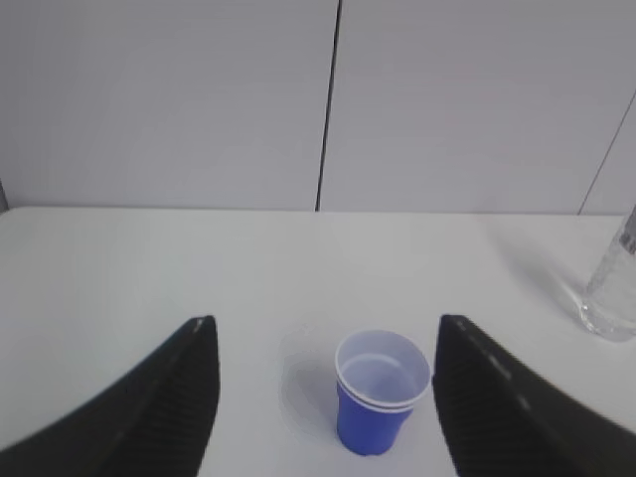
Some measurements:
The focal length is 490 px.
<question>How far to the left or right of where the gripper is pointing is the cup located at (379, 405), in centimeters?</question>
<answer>right 4</answer>
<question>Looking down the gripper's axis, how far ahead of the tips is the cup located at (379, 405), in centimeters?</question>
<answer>17</answer>
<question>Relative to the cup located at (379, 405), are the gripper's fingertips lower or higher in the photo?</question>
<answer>higher</answer>
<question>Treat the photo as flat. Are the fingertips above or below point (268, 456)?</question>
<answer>above</answer>
